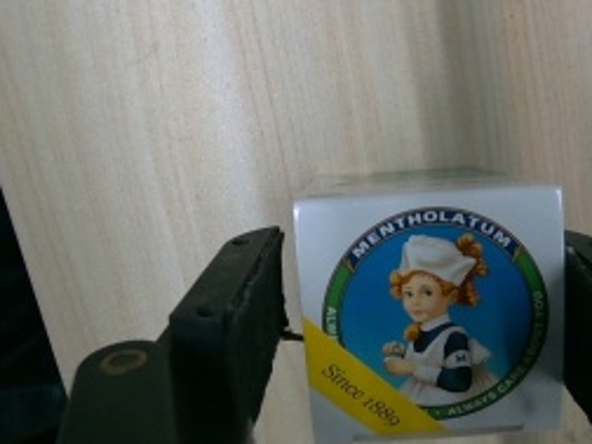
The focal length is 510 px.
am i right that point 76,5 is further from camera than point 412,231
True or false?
True.
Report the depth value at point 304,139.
14.4 centimeters.
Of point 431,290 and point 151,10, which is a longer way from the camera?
Point 151,10.
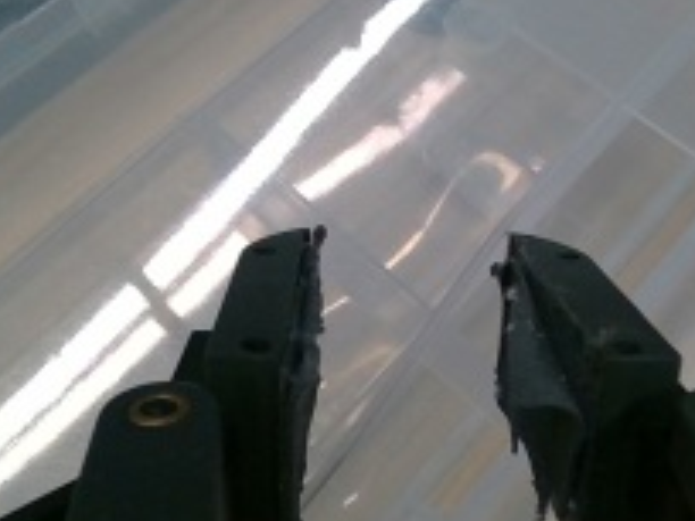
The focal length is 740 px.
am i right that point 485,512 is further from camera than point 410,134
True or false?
False.
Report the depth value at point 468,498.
25.2 centimeters.
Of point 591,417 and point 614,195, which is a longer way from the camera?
Point 614,195.
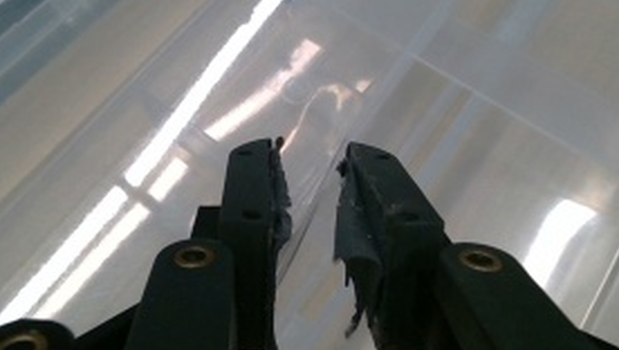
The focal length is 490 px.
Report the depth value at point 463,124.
31.3 centimeters.
